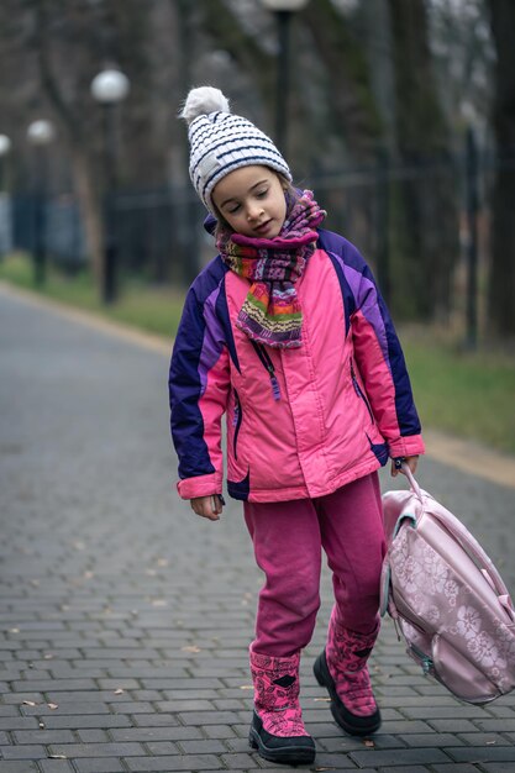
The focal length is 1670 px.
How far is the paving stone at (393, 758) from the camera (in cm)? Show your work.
Edge pixels: (351, 760), (446, 755)
Physical span ≈ 23.1 cm
Apparent span = sqrt((446 - 351)^2 + (760 - 755)^2) = 95 px
Depth = focal length * physical span / apparent span = 1670 * 23.1 / 95 = 406.1 cm
